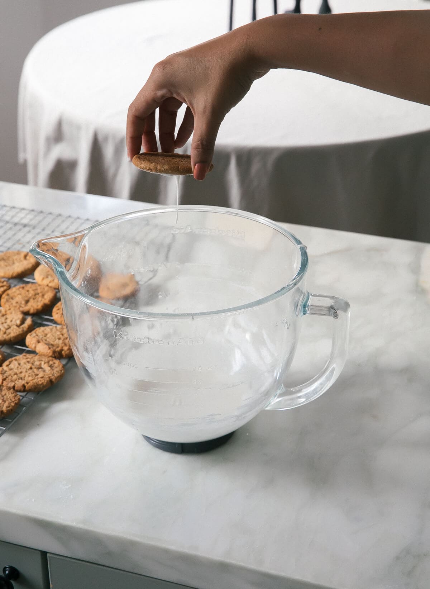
Operator: So which is further, the bowl handle or point column 361, row 296? Return JSON.
Robot: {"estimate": "point column 361, row 296"}
Operator: How far do you reckon the bowl handle at column 335, row 354 is from point column 377, row 37 in inches? Return JSON.
Robot: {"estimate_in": 11.5}
Operator: Tell me how far into the scene the glass rim of bowl sits, measured from the camera. In inches, please. Return JSON.
Robot: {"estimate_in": 30.8}
Operator: What's the camera depth reading for point column 110, row 472 in inches? Return JSON.
Robot: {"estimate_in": 34.6}
Operator: Compute the norm of the vector from point column 132, row 470 to the glass rim of bowl at column 175, row 315. In inches, please. Return JSON.
Robot: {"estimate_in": 7.2}
Operator: How far into the scene is point column 132, row 470, counting from the camera in inches? Return JSON.
Robot: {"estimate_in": 34.7}
